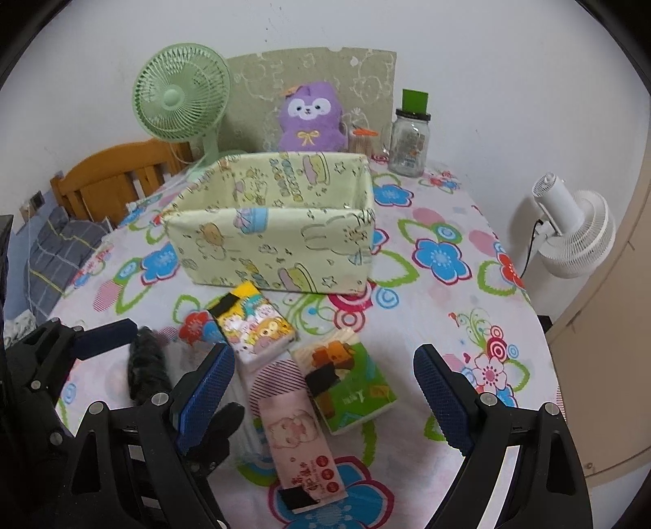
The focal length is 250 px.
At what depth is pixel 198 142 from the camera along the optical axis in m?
0.583

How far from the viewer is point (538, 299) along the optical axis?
85.0cm

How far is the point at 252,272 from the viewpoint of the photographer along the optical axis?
23.1cm

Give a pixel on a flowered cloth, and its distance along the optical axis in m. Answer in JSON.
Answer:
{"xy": [444, 309], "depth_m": 0.236}

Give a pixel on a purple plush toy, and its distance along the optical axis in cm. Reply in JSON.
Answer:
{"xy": [311, 118], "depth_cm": 43.4}

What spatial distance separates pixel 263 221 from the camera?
0.612 ft

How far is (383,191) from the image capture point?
418 mm

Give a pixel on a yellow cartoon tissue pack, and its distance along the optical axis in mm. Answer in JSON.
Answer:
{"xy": [256, 326], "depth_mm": 198}

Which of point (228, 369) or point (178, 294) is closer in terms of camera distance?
point (228, 369)

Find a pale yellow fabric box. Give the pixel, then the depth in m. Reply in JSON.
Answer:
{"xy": [277, 240], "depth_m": 0.201}

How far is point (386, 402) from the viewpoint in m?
0.154

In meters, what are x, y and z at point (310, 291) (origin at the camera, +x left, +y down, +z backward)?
(0.014, 0.014, -0.256)

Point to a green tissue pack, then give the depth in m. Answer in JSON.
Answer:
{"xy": [350, 387], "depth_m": 0.161}

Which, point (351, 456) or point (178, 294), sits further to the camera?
point (178, 294)

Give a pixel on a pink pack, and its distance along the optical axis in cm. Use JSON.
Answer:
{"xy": [303, 444], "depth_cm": 14.6}

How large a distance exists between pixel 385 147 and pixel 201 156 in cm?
51.9

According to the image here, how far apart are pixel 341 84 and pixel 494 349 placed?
595 millimetres

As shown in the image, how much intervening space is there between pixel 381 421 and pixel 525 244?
2.849ft

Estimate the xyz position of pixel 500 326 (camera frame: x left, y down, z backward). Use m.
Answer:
(-0.188, 0.051, -0.216)

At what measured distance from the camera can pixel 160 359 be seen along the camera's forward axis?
0.547ft

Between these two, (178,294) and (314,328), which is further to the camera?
(178,294)

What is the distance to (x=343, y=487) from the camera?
0.410 feet

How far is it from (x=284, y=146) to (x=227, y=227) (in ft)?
1.187
